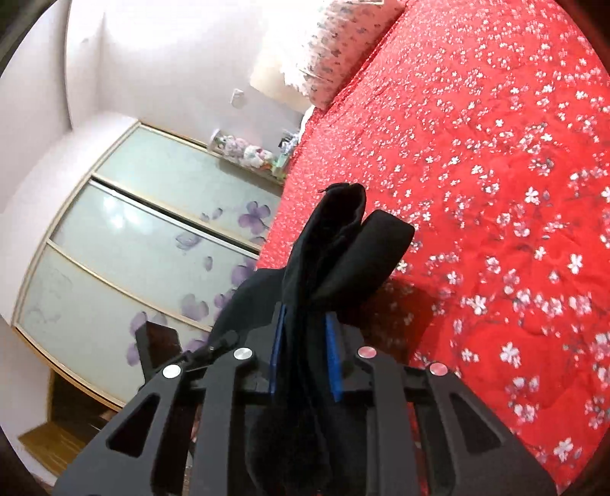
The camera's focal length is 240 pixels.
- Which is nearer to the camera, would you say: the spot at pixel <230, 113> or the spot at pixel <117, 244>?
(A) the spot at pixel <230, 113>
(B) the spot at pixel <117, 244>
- (B)
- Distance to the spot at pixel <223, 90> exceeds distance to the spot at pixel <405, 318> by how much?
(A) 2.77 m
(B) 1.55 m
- (B)
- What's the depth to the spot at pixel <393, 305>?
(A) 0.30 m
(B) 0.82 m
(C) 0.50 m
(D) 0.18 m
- (D)
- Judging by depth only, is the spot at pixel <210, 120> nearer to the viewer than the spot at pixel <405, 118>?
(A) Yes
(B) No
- (B)
